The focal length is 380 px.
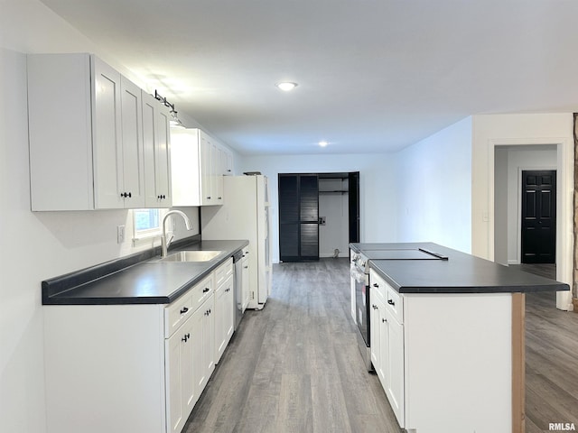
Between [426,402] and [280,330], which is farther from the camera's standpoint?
[280,330]

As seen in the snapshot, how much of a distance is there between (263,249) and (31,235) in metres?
3.13

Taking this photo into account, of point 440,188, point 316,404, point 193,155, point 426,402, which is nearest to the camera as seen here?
point 426,402

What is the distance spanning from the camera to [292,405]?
8.19 feet

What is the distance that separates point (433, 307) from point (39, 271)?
202 centimetres

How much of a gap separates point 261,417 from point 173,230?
2.13 metres

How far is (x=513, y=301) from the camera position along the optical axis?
2.00 m

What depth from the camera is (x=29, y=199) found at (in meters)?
1.78

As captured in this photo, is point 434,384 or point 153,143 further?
point 153,143

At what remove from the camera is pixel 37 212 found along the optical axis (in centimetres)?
185

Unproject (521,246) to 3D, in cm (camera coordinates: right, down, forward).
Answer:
(485, 63, 788)

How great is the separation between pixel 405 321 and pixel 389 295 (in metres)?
0.30

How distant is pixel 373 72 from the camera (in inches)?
115

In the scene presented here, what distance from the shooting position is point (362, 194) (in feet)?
27.1

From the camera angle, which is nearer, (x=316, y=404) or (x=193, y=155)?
(x=316, y=404)

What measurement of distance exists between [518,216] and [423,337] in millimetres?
7168

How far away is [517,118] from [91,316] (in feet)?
16.2

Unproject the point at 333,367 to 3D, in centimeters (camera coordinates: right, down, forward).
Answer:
(36, 122, 305)

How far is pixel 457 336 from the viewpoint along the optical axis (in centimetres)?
202

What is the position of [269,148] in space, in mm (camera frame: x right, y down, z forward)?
(-365, -1282, 7094)

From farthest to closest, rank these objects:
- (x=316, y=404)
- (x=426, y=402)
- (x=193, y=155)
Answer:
(x=193, y=155)
(x=316, y=404)
(x=426, y=402)

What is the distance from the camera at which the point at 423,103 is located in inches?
154

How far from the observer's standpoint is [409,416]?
1.99 m
